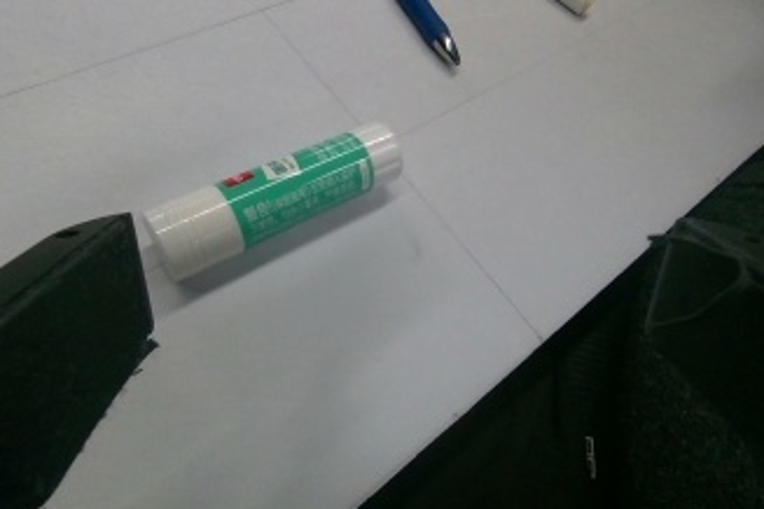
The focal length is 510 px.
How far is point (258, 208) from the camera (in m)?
0.173
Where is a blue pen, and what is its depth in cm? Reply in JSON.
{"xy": [435, 36], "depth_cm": 25.1}
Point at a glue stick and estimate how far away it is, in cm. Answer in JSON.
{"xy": [213, 222], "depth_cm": 16.7}
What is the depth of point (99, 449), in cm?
15.2
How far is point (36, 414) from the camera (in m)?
0.062
